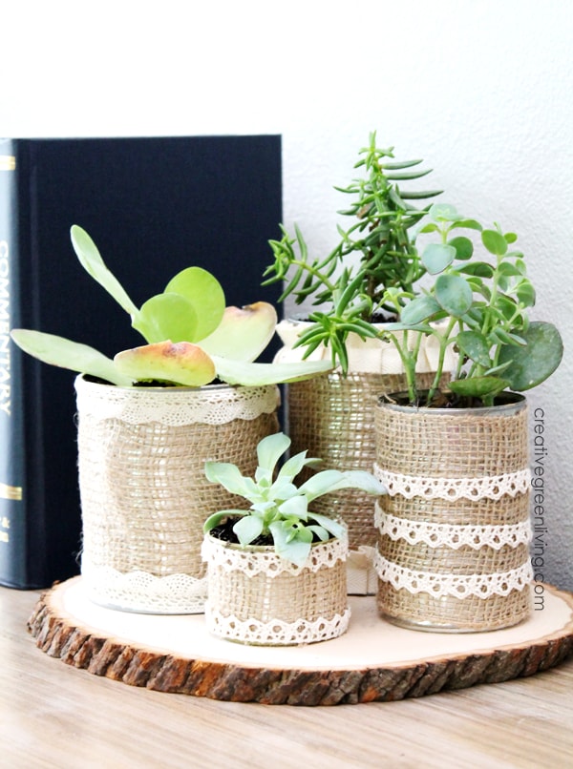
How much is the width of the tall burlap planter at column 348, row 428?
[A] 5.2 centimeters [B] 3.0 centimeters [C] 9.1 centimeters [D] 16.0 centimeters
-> C
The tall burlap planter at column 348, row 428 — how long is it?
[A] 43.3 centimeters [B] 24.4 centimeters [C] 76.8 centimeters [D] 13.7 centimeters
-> D
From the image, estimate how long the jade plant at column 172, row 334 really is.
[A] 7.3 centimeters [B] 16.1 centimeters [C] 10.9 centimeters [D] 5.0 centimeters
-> B
